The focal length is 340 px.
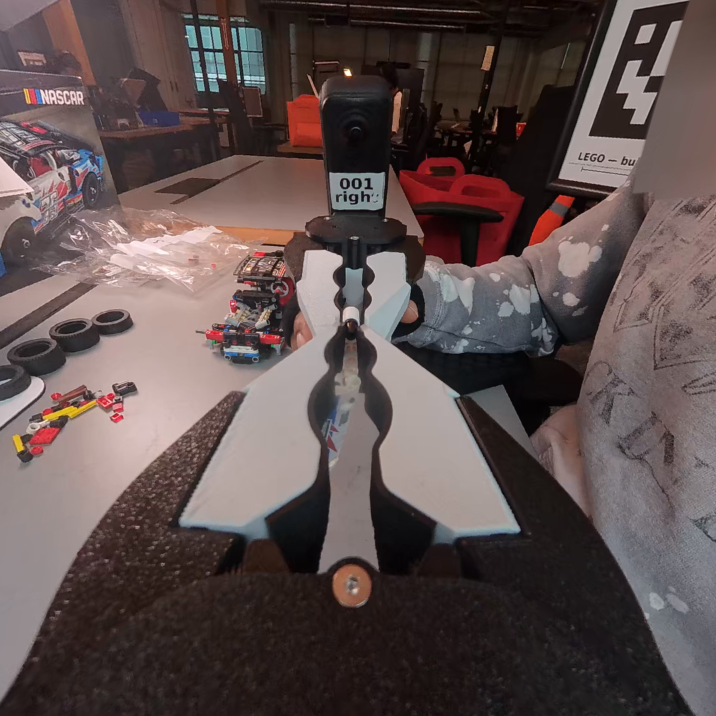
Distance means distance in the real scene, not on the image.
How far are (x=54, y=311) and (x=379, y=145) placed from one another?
1.644ft

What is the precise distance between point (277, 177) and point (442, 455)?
134.1cm

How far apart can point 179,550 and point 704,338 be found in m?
0.270

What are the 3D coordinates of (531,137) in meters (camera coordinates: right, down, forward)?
(0.561, -0.714, 1.138)

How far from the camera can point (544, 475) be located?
0.242 feet

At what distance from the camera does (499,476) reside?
0.241ft

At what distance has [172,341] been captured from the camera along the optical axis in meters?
0.429

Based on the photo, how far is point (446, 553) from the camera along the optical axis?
2.31 inches

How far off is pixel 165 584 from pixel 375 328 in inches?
5.17

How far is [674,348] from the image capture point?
212mm

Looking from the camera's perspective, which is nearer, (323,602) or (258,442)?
(323,602)

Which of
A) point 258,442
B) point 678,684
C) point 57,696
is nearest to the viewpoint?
point 57,696

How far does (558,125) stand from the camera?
1.011 meters

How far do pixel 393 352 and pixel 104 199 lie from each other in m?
0.737

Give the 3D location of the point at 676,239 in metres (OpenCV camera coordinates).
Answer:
(0.221, -0.082, 0.244)

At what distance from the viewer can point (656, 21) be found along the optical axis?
0.490 metres

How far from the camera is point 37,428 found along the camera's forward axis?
11.61 inches

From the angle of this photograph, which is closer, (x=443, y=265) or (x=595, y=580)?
(x=595, y=580)

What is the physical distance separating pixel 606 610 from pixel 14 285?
0.726 meters

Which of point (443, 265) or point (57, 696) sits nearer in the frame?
point (57, 696)

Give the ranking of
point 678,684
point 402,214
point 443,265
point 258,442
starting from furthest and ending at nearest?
point 402,214 → point 443,265 → point 678,684 → point 258,442

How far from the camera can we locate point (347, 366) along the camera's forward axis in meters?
0.159

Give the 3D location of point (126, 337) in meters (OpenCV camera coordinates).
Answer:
(-0.290, -0.026, 0.427)
